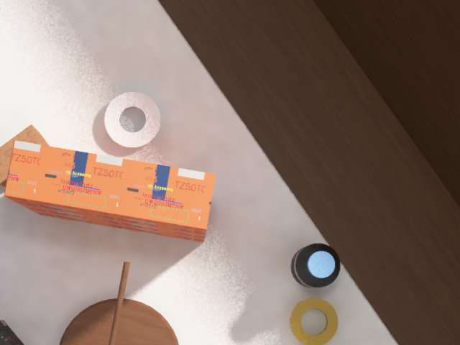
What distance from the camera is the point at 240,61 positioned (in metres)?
2.34

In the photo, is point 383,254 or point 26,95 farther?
point 383,254

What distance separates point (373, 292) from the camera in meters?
2.30

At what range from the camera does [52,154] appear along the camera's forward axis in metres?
1.21

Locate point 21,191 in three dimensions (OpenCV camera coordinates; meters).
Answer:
(-0.203, 0.019, 1.208)

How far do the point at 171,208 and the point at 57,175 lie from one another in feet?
0.38

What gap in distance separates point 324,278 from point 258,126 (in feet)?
3.12

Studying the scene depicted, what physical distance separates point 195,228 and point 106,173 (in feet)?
0.34

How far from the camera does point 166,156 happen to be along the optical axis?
1.51 meters

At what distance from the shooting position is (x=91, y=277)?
1491 mm

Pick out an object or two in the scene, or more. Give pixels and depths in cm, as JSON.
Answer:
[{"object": "box", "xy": [110, 191], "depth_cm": 121.1}]

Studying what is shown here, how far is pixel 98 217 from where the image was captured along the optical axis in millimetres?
1318

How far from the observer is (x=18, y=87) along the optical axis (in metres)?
1.51

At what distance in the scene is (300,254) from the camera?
4.646 feet

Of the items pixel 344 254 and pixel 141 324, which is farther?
pixel 344 254

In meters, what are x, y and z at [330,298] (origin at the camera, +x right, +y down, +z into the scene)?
(0.122, 0.153, 1.497)

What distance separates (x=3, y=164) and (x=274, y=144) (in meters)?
0.96
